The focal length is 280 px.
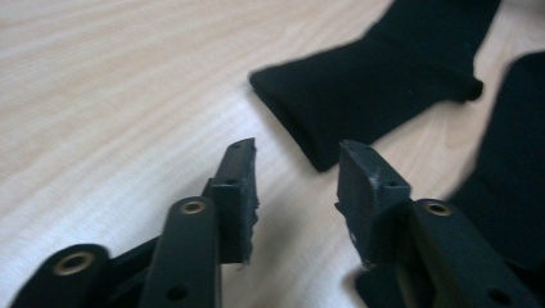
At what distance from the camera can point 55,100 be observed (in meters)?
0.139

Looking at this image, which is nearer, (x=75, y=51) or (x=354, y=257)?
(x=354, y=257)

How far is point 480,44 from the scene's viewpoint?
0.748ft

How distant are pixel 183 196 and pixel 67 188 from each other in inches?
1.92

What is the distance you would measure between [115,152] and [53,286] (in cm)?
9.1

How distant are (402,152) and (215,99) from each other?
0.363ft

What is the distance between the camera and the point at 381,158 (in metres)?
0.087

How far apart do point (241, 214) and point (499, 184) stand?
0.515ft

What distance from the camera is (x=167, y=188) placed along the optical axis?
127 millimetres

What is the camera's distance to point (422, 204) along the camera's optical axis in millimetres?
71

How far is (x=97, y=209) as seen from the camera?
0.117 metres

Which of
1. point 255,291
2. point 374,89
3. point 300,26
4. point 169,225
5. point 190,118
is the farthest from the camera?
point 300,26

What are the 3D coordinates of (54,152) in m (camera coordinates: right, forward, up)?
(-0.099, 0.126, 0.001)

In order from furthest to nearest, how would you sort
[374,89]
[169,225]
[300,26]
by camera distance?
[300,26] > [374,89] > [169,225]

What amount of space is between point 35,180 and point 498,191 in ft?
0.749

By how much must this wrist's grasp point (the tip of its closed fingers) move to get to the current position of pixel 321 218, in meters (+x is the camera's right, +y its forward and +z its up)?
(0.014, 0.018, -0.023)

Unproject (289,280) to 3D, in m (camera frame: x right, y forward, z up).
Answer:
(0.007, 0.116, -0.053)

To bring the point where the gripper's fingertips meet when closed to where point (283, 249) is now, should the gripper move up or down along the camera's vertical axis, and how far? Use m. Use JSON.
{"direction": "down", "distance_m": 0.034}

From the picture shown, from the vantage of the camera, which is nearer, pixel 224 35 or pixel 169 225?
pixel 169 225

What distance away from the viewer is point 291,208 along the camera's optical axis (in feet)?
0.431

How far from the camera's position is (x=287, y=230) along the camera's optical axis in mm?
126

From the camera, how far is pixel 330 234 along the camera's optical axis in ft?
0.422

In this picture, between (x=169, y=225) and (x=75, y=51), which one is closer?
(x=169, y=225)

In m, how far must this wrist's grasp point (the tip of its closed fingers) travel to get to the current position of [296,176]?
0.027

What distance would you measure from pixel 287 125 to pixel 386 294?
3.64 inches

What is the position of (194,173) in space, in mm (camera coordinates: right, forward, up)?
(-37, 132, -9)

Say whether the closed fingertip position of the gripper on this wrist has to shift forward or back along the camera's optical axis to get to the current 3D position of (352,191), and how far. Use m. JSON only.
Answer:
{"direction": "back", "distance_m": 0.023}
